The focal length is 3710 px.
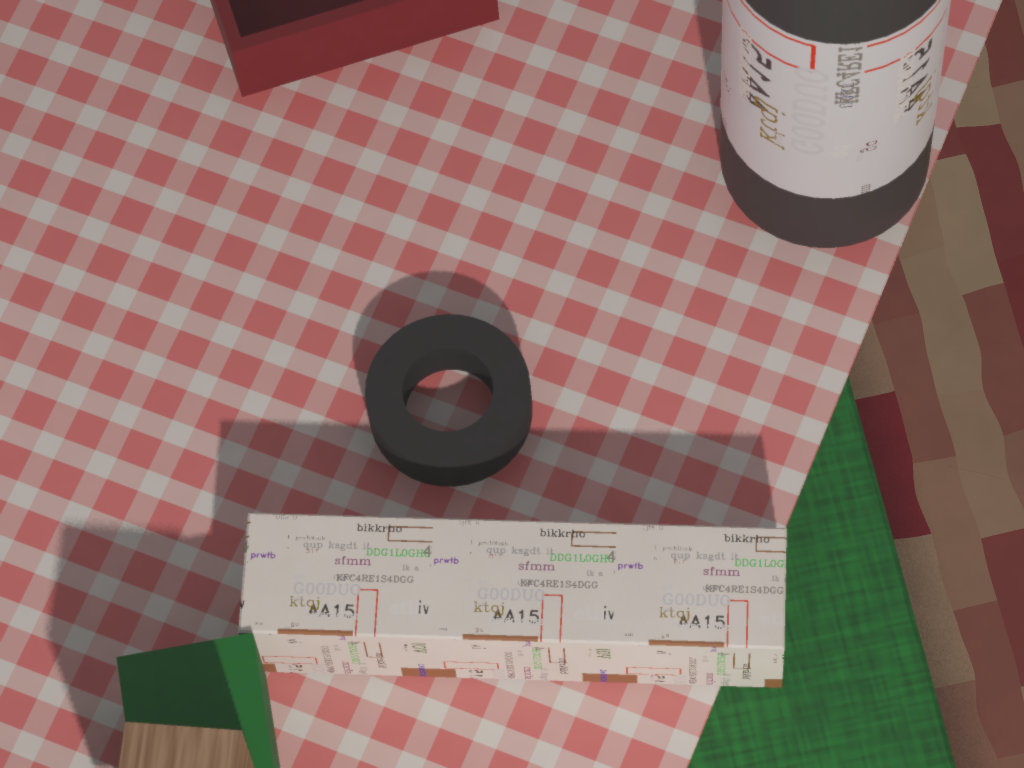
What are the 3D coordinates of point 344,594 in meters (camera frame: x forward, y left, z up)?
(1.246, 0.056, -0.071)

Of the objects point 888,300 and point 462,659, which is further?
point 888,300

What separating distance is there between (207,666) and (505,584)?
0.10 m

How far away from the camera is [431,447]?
128.9 centimetres

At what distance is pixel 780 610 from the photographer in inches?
48.69

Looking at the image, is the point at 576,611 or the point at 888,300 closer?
the point at 576,611

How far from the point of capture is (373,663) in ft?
4.15

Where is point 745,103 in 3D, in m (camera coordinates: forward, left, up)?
(1.267, -0.080, 0.096)

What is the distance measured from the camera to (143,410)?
4.332 feet

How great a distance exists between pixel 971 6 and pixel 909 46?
16.6 cm

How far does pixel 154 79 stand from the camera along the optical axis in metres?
1.38

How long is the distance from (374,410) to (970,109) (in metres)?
1.10

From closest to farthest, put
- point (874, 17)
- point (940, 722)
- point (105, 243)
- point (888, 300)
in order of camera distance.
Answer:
point (874, 17)
point (940, 722)
point (105, 243)
point (888, 300)

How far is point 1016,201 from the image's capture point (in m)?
2.31

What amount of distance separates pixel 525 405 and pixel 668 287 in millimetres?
76

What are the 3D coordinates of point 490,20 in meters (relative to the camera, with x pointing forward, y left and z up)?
(1.377, 0.008, 0.135)

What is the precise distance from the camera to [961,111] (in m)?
2.33

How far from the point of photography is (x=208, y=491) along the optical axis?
130.7cm

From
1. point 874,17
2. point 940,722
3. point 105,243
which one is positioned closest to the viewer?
point 874,17

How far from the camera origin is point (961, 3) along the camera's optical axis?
1.37 m

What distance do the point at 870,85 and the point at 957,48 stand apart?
14.9 cm

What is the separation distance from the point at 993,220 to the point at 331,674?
3.620 ft
